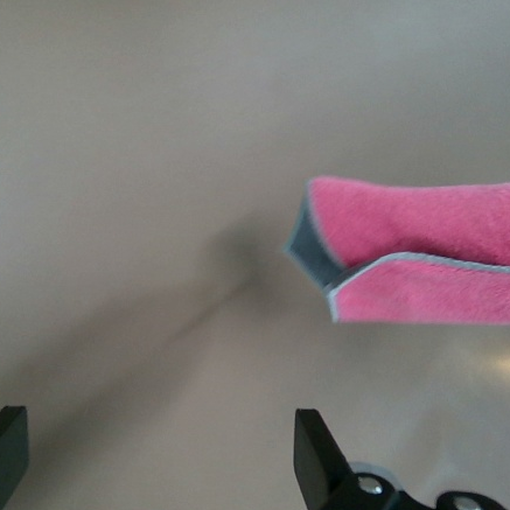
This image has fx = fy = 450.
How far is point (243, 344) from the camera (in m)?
0.468
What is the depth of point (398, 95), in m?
0.652
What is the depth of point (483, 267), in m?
0.270
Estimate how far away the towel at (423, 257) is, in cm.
30.6
